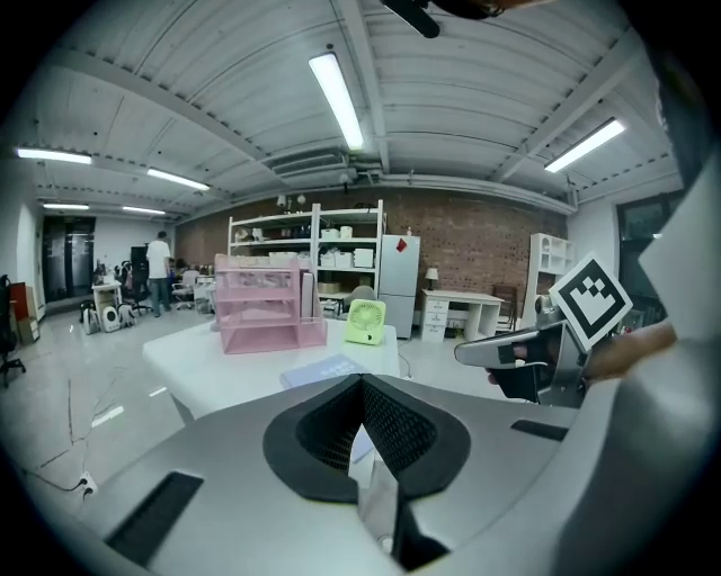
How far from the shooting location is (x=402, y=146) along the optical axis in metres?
2.045

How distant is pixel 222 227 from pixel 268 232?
1770 mm

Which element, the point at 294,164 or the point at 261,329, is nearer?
the point at 261,329

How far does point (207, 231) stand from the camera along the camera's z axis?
3.808 metres

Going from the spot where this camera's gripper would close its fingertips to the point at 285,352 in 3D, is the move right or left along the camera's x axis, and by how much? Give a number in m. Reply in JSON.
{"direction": "left", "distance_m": 0.223}

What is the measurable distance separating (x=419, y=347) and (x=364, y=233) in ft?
6.715

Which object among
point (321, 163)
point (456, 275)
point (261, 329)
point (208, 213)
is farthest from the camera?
point (208, 213)

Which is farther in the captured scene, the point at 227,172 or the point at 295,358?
the point at 227,172

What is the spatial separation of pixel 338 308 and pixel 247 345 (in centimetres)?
172.1

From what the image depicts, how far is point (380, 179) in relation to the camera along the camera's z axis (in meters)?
2.492

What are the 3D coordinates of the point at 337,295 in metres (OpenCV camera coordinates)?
(-0.311, 0.070, 2.535)

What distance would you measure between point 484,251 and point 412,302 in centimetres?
167.3

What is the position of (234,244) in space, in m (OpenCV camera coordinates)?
(-2.399, -0.899, 2.850)

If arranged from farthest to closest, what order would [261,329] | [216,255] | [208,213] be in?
[208,213]
[261,329]
[216,255]

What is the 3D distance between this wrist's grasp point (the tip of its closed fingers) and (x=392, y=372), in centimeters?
34.6

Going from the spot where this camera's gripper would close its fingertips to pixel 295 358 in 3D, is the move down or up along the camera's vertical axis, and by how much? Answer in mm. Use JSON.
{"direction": "down", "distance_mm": 137}

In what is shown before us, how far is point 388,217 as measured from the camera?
280.6 centimetres

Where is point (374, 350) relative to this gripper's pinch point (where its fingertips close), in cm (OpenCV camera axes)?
(4.4, 13.7, 41.5)

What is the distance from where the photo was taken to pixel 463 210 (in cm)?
252.2

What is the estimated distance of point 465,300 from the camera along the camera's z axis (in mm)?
2190

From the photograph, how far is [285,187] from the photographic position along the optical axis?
3118 mm

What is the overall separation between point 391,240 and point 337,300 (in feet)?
3.864

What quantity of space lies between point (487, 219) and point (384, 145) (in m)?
2.114

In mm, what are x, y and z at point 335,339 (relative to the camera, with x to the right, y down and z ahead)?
(-82, 174, 595)

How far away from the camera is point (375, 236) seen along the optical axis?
9.364 ft

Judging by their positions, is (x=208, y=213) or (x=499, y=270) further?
(x=208, y=213)

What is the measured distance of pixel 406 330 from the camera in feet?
7.779
